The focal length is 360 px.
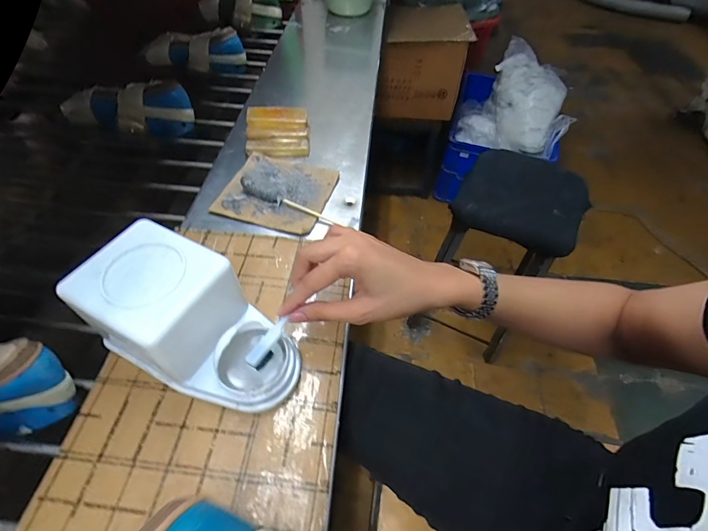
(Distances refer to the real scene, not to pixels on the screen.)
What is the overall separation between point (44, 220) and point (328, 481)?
0.66 meters

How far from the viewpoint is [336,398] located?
348 millimetres

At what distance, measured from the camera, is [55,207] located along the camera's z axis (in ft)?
2.08

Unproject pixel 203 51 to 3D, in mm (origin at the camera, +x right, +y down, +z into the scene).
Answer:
(-333, -471, 803)

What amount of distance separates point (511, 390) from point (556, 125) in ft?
3.54

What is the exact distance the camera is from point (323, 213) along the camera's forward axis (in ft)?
1.63

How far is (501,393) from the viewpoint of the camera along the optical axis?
1.18 metres

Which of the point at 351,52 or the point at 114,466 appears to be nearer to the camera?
the point at 114,466

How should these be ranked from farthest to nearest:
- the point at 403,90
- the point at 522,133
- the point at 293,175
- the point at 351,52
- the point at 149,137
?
the point at 522,133 → the point at 403,90 → the point at 351,52 → the point at 149,137 → the point at 293,175

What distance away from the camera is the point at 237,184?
51.9cm

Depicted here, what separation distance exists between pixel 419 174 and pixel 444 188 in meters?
0.14

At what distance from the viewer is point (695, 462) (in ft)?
0.62

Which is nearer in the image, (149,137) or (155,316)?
(155,316)

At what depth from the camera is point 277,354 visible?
340 millimetres

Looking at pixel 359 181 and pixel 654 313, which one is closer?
pixel 654 313

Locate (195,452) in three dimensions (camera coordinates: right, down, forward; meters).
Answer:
(-0.136, 0.161, 0.312)

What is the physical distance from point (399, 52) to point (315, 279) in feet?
3.72

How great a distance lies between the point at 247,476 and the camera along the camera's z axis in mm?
303

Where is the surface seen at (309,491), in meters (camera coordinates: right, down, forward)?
(-0.037, 0.187, 0.301)

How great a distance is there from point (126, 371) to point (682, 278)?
6.443ft

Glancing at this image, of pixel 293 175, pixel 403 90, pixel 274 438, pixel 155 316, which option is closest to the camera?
pixel 155 316

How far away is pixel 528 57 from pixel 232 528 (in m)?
1.88

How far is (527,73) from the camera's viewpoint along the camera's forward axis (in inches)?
61.38
